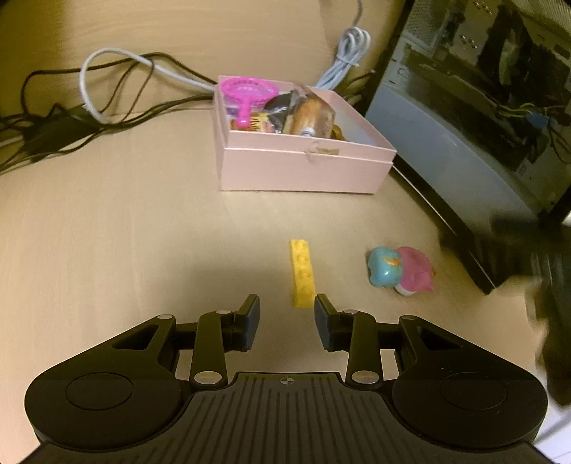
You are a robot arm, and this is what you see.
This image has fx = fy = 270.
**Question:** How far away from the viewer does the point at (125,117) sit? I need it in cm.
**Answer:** 28.7 centimetres or so.

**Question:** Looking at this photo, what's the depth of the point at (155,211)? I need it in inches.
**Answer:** Approximately 8.8 inches.

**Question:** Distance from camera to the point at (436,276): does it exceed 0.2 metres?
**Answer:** yes

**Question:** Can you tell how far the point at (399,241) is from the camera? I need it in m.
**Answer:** 0.294 metres.

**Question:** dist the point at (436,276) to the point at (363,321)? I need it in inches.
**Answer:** Around 9.0 inches, point to point.

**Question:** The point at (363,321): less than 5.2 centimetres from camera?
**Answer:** no

